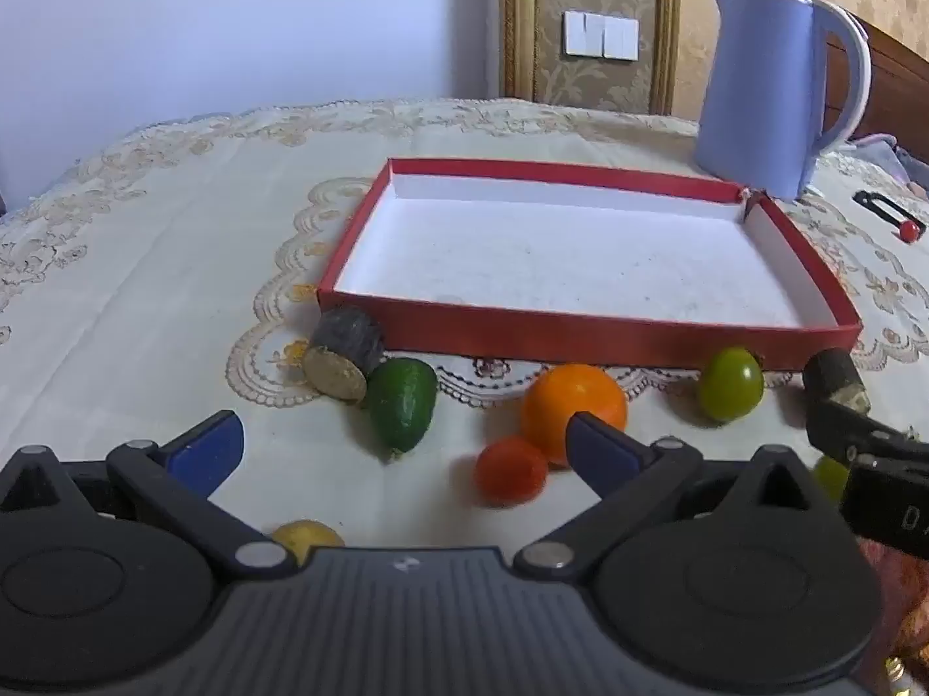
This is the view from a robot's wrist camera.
**Question:** If a cursor that belongs on the blue kettle sat on the yellow fruit at x=296, y=536 instead, which way would it be off, right or left?
**Answer:** left

**Question:** Does `assert z(the yellow fruit at x=296, y=536) >= z(the blue kettle)` pass, with z the distance along the camera's optical axis?
**Answer:** no

**Question:** Rotate the picture 270 degrees clockwise. Does the blue kettle end up below or above the yellow fruit at x=296, y=536?
**Answer:** above

**Question:** If a lamp at the camera lit two equally pale objects, which would get less light, the blue kettle or the yellow fruit at x=296, y=536?
**Answer:** the blue kettle

